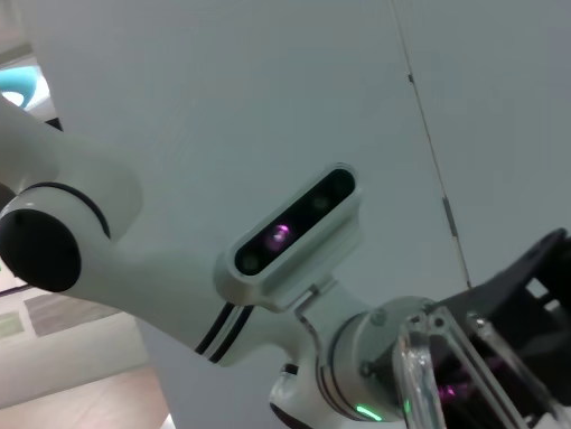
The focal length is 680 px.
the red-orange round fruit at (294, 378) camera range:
Red-orange round fruit not visible.
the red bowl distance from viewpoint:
Not in this picture.
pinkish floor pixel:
(54, 426)
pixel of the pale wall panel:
(208, 80)
